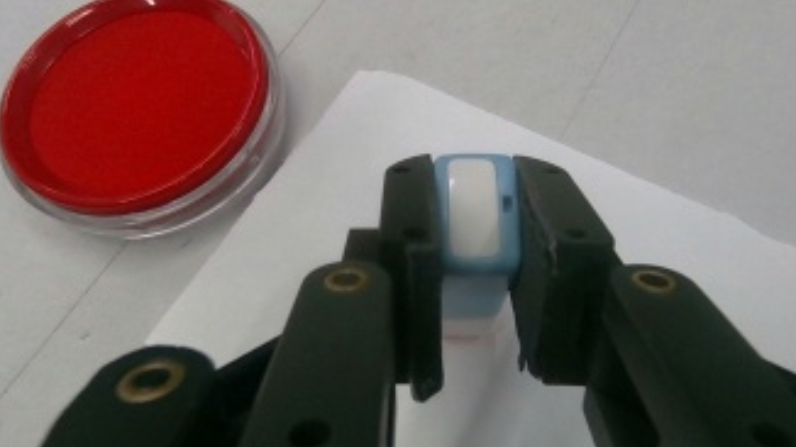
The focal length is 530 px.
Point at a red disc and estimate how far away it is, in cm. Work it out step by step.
Position in the image: (137, 89)
Edge pixels: (8, 163), (257, 39)
Size in pixels = √((257 − 8)² + (163 − 39)²) = 278 px
Actual size ≈ 7.4 cm
Distance = focal length × actual size / size in pixels = 530 × 7.4 / 278 = 14.1 cm
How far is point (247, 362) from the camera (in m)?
0.076
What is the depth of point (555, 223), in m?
0.087
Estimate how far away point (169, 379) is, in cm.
6.2
